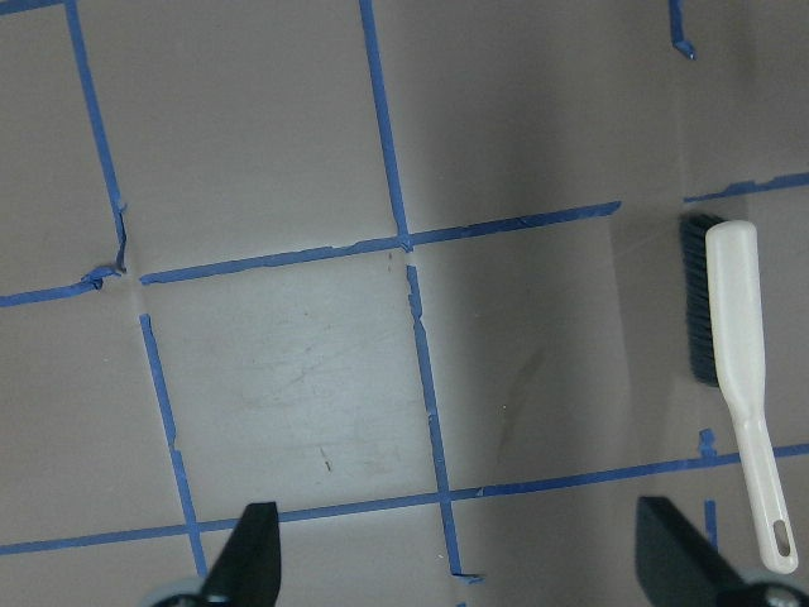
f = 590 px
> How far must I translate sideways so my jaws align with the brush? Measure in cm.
right by 22.3 cm
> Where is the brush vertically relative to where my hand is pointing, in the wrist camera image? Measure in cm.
up by 6.7 cm
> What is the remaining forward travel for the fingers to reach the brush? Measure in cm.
29.6 cm
